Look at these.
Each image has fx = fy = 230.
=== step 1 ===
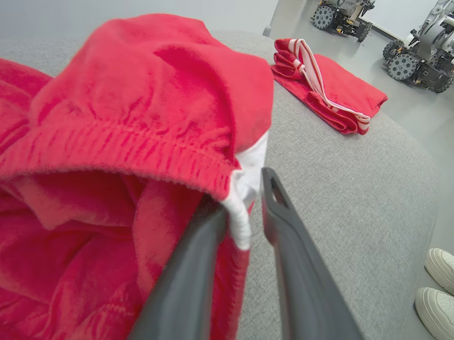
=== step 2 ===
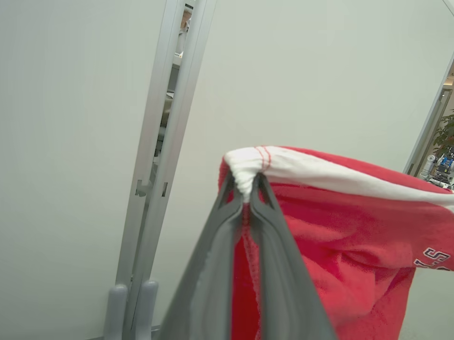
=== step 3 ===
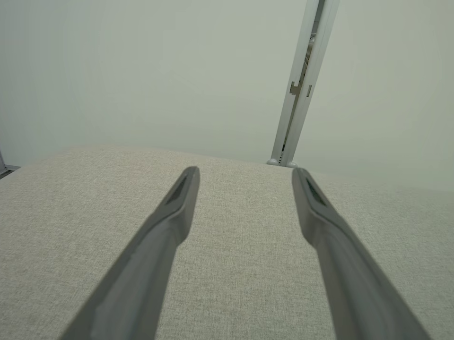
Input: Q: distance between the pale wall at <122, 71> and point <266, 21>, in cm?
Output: Roughly 43.3 cm.
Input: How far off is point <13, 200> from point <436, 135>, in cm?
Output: Roughly 108.0 cm.
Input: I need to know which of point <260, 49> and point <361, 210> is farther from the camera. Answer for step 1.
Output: Point <260, 49>.
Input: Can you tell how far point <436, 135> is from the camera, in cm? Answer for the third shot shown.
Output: Roughly 72.7 cm.
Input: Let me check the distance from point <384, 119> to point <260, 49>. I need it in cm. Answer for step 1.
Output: Roughly 25.5 cm.
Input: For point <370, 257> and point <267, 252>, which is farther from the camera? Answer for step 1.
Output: Point <370, 257>.
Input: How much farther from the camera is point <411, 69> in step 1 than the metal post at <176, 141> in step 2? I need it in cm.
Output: 126.8 cm.
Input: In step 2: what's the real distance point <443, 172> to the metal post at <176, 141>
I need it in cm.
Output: Roughly 325.6 cm.
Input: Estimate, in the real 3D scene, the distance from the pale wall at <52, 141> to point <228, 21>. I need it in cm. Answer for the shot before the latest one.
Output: Roughly 38.8 cm.
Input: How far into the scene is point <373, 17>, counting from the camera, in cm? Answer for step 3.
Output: Roughly 57.4 cm.
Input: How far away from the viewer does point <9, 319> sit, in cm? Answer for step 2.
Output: Roughly 46.5 cm.
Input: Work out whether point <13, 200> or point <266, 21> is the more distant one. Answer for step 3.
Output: Point <266, 21>.
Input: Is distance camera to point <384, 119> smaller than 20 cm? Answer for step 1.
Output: No.
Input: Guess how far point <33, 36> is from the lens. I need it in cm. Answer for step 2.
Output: Roughly 33.6 cm.
